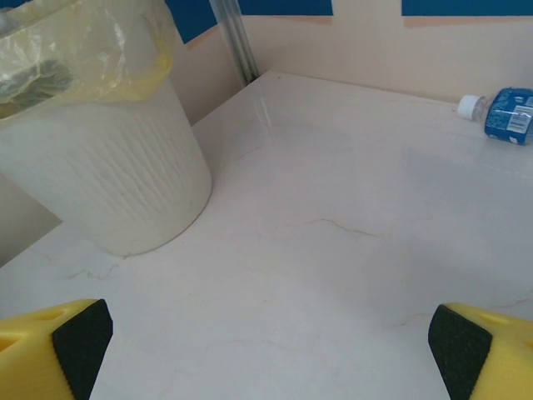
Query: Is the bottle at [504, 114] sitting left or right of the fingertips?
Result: right
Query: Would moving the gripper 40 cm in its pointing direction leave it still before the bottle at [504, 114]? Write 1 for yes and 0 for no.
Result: 0
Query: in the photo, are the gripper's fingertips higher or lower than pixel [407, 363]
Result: higher
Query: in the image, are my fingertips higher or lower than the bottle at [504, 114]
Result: lower
